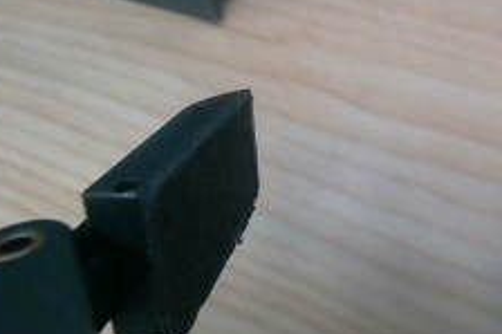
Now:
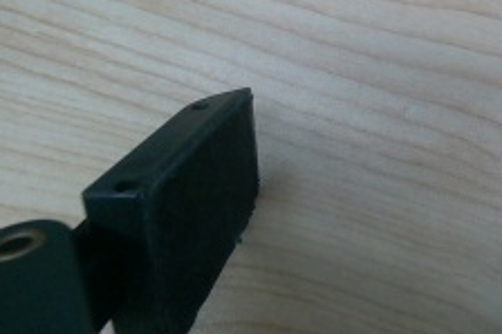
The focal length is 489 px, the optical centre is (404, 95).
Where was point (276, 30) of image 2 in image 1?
[383, 242]
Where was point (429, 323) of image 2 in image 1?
out of view
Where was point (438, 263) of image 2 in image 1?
out of view
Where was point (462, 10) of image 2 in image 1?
out of view
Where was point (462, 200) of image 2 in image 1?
out of view
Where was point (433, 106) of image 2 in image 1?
out of view
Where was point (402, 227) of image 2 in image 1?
out of view
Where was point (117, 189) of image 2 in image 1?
on the gripper
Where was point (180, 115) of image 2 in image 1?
on the gripper
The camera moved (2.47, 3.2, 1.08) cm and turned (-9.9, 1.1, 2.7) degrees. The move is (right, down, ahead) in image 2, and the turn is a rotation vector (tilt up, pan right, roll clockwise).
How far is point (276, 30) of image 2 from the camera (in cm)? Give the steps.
In image 1: (383, 242)
Lens distortion: small
Without the rotation = (383, 242) rotated by (9.9, -1.1, -2.7) degrees = (379, 155)
Parallax in y = 155 - 30 = 125 px
Pixels from centre = 155 - 95 = 60 px
Depth = (focal length · move down - pixels from centre · move ahead) / parallax = (489 · 3.2 - 60 · 1.08) / 125 = (1564.8 - 64.8) / 125 = 1500 / 125 = 12.0 cm
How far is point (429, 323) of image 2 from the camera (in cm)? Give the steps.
In image 1: out of view, so can't triangulate
Depth by eye ≈ 8.9 cm
